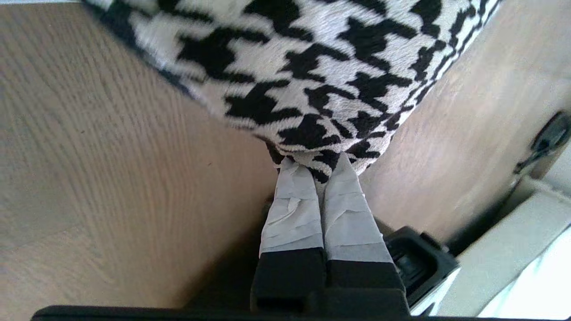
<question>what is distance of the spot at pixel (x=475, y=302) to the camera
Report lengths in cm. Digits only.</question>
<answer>136.6</answer>
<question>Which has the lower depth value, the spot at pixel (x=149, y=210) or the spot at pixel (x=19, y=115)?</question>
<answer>spot at pixel (x=19, y=115)</answer>
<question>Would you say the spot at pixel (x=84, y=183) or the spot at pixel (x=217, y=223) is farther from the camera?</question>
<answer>spot at pixel (x=217, y=223)</answer>
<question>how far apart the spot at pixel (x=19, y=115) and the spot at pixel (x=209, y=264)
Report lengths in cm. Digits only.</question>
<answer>38.1</answer>
